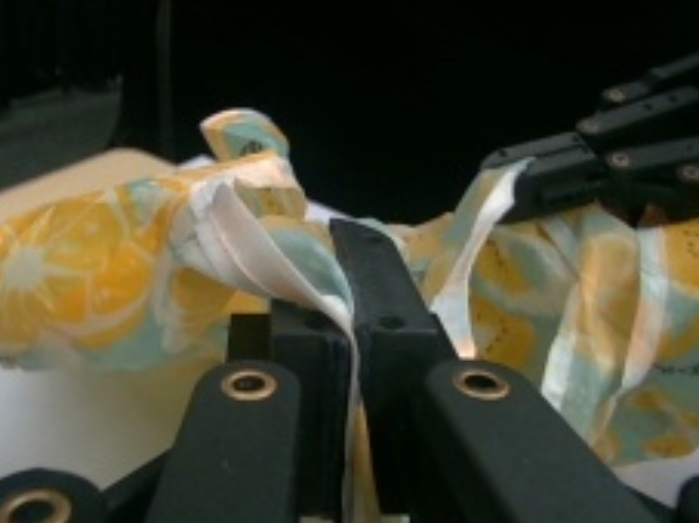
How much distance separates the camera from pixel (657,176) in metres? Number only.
0.241

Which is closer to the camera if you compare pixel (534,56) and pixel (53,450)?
pixel (53,450)

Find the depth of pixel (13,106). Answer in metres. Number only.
2.370

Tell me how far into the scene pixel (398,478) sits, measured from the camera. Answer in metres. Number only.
0.084

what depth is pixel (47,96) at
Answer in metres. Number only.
2.486

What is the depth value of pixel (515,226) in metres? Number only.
0.249

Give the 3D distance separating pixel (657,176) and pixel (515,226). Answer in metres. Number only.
0.049

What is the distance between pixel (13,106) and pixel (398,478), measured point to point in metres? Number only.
2.689

